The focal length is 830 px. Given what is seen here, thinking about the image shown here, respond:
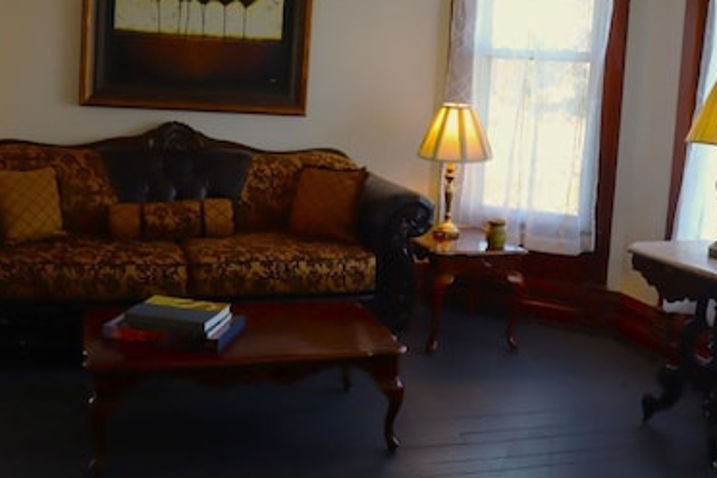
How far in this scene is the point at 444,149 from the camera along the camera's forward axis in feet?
14.3

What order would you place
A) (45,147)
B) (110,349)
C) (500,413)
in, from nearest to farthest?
1. (110,349)
2. (500,413)
3. (45,147)

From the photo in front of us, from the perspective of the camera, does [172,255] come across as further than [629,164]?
No

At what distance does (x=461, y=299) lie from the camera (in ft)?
16.4

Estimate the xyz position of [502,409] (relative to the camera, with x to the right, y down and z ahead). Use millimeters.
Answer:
(599, 707, 3488)

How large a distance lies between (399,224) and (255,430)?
4.20ft

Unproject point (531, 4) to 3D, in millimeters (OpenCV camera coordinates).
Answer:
(964, -1309, 4520)

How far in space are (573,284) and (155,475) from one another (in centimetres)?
277

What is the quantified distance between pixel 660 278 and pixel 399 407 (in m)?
1.13

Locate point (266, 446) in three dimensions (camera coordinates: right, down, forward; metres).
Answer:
(-0.33, 0.75, 3.06)

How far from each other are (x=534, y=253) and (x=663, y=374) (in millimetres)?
1566

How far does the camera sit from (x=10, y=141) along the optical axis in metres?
4.42

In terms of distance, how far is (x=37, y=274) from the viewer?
358 cm

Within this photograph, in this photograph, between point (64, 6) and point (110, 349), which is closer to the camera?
point (110, 349)

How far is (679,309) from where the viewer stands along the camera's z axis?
4.15 metres

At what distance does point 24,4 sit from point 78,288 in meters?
1.72

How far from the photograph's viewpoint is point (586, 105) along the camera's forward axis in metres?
4.48

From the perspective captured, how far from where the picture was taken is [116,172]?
14.2 feet

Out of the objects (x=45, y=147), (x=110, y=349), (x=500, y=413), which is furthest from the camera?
(x=45, y=147)

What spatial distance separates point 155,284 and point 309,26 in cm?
182

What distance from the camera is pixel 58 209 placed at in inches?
159

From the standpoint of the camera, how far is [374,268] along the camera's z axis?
4038 mm

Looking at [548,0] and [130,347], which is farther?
[548,0]
